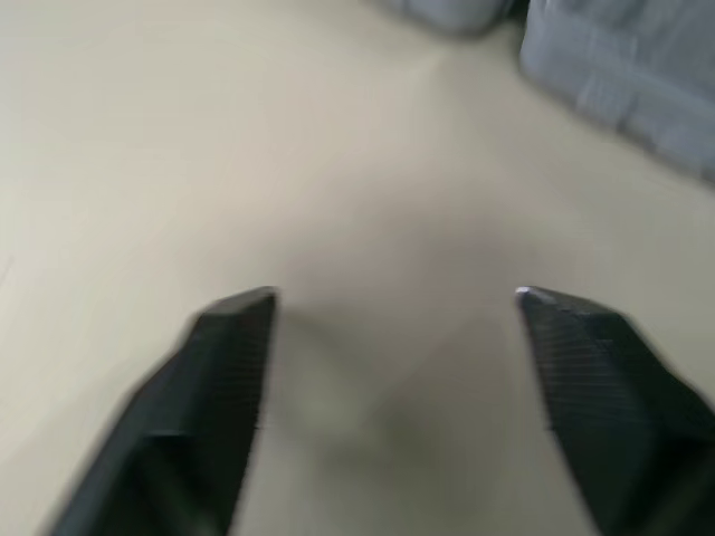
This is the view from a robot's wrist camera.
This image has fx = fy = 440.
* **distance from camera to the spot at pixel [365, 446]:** 9 centimetres
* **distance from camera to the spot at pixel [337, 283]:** 11 centimetres
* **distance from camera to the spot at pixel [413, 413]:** 9 centimetres
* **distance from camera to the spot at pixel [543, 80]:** 13 centimetres
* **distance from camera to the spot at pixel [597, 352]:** 7 centimetres
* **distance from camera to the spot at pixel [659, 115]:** 12 centimetres
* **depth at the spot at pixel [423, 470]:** 8 centimetres
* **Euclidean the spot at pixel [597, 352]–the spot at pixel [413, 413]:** 4 centimetres
